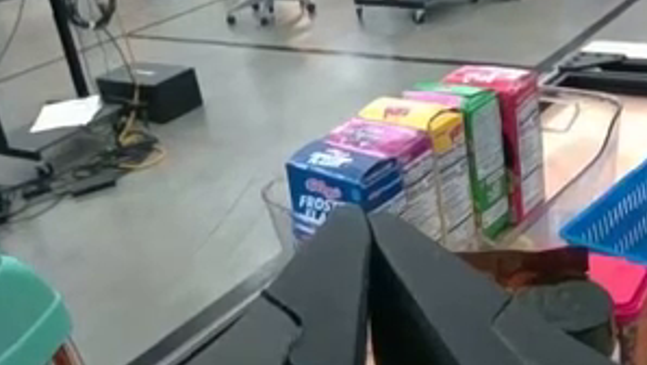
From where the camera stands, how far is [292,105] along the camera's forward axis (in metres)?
2.776

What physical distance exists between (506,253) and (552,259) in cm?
2.2

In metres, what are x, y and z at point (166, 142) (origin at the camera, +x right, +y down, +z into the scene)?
(-0.622, -0.161, 2.746)

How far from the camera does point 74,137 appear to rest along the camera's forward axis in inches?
114.12

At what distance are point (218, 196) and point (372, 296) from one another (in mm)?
2154

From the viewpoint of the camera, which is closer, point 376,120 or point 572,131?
point 376,120

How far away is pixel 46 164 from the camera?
98.81 inches

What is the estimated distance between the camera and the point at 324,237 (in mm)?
95

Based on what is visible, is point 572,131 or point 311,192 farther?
point 572,131

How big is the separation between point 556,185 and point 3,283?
1.673 feet

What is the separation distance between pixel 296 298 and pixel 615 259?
348 mm

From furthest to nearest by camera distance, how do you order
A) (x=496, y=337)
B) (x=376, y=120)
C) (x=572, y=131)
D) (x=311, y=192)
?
(x=572, y=131) → (x=376, y=120) → (x=311, y=192) → (x=496, y=337)

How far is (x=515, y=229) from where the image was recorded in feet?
1.917

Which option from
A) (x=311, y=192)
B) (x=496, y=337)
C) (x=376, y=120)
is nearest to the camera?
(x=496, y=337)

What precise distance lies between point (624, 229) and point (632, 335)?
17.1cm

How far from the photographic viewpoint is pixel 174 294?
1.780 meters

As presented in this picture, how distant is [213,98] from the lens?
9.990 ft

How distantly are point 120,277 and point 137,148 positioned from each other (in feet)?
2.991

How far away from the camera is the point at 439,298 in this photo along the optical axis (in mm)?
77

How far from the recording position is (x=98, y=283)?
75.32 inches

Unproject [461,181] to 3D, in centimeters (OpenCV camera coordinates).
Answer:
(10.1, -0.2, 52.8)

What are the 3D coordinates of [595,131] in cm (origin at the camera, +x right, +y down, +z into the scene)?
(26.7, -5.1, 69.7)
